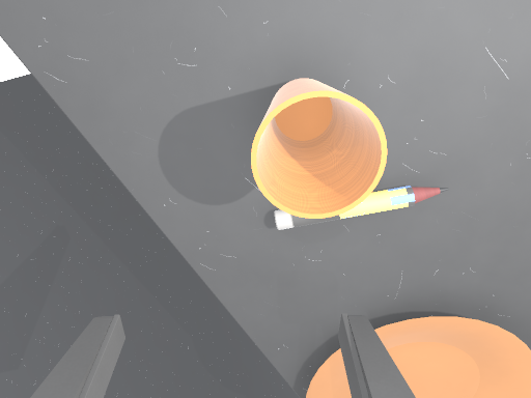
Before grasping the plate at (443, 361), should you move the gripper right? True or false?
true
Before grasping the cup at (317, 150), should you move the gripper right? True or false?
true
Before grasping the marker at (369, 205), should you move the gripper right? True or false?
true
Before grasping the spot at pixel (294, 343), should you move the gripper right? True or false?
true
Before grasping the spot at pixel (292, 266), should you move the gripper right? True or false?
true
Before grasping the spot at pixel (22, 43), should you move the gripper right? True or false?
false
